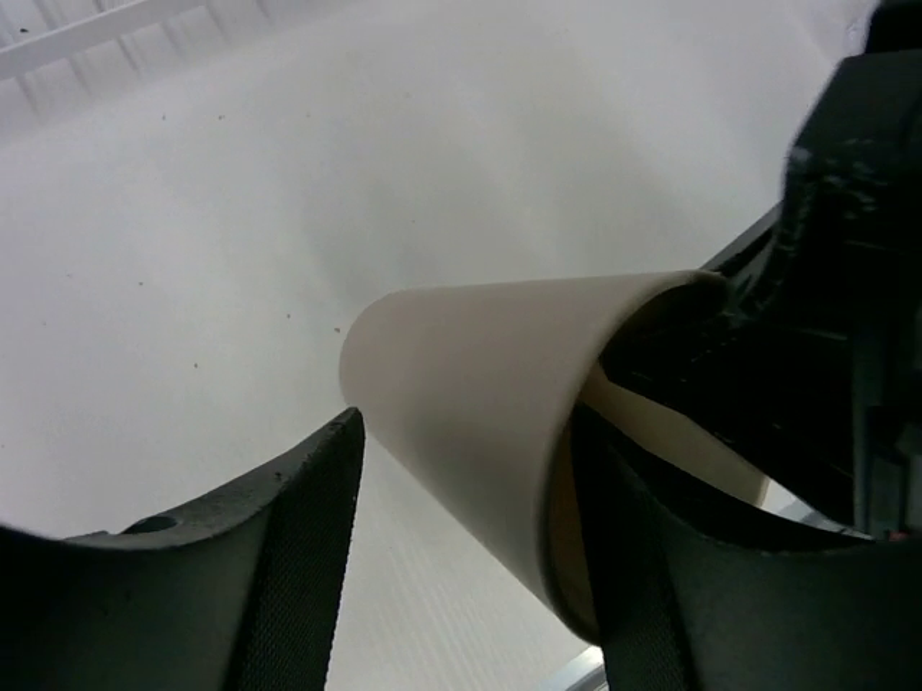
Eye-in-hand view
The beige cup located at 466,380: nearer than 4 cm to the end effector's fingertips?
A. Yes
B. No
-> A
